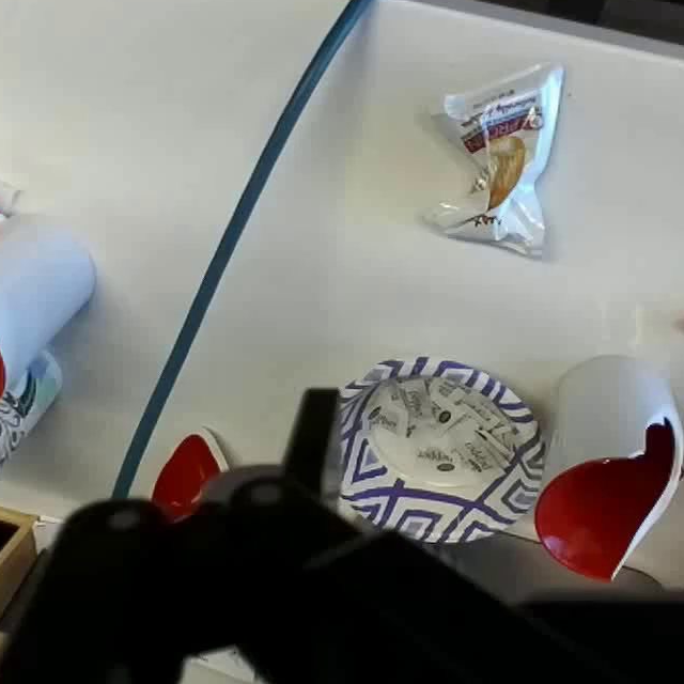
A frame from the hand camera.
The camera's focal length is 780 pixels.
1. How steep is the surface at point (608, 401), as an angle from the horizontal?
~84 deg
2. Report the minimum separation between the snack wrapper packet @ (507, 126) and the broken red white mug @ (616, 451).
~82 mm
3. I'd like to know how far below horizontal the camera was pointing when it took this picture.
~54 deg
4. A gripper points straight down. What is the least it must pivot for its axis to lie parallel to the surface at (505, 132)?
~60 deg
